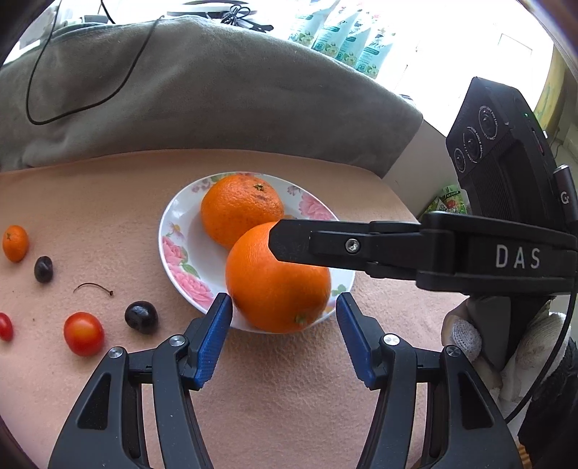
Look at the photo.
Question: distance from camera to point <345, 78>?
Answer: 252 millimeters

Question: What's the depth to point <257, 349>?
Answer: 150 millimeters

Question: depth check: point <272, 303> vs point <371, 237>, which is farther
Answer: point <272, 303>

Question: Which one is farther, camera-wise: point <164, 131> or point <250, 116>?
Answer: point <250, 116>

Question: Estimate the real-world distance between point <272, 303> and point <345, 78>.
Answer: 317 millimeters

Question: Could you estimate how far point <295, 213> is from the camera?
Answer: 247 millimeters

